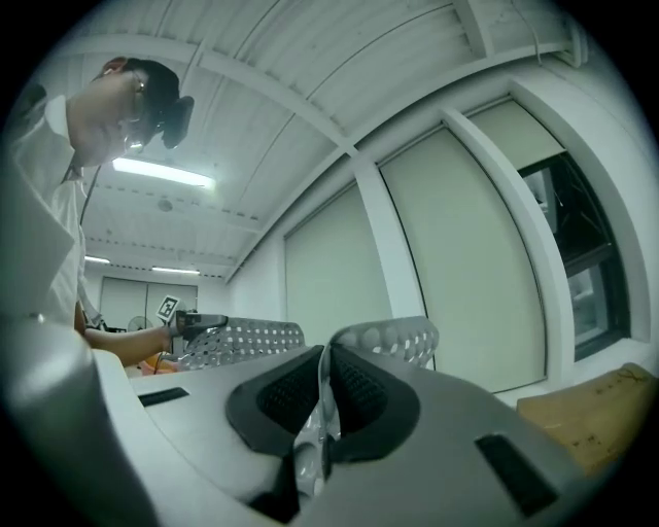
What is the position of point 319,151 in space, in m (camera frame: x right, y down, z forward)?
(-0.101, -1.306, 1.565)

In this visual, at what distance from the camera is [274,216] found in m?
2.271

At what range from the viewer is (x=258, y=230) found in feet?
8.428

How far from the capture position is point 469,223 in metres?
0.856

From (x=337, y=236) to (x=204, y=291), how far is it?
4928 millimetres

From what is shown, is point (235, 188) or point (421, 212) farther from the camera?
point (235, 188)

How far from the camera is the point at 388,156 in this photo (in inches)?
53.63

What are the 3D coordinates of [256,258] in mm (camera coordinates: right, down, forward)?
(-1514, -120, 3114)

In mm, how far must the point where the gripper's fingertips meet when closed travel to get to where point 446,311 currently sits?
1188

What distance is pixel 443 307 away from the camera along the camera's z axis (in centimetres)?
92.9

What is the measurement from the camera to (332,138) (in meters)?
1.264

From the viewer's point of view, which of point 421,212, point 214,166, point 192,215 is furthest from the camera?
point 192,215

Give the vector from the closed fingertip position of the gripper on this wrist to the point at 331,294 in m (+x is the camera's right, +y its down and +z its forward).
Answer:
(0.035, 0.290, 1.622)

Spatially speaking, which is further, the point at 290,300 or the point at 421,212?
the point at 290,300

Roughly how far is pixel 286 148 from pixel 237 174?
0.709 meters

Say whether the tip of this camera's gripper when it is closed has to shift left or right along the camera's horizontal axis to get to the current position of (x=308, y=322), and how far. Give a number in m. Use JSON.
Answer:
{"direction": "left", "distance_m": 0.253}

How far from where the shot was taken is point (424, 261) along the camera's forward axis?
3.514ft

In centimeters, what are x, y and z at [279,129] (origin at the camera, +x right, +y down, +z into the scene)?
(-49.1, -136.2, 122.9)

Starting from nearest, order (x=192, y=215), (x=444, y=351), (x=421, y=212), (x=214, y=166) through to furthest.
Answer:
(x=444, y=351) → (x=421, y=212) → (x=214, y=166) → (x=192, y=215)

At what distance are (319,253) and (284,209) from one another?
0.877 metres

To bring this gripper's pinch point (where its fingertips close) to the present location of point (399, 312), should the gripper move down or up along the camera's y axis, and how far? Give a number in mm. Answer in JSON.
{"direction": "down", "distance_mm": 294}

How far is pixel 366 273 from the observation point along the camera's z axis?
4.771 ft

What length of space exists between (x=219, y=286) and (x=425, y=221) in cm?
572.7

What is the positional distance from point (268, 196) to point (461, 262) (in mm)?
2382

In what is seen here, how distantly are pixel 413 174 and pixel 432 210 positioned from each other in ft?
1.359

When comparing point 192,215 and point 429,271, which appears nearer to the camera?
point 429,271

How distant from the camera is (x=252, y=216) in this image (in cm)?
244.6
